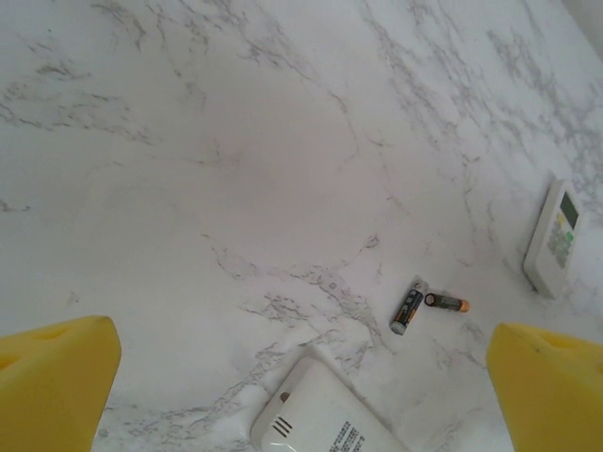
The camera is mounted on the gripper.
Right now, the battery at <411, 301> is 179 millimetres from the gripper tips.
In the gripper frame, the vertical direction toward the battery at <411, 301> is down.
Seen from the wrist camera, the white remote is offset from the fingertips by 248 millimetres right.
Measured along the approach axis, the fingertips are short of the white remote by 246 millimetres.
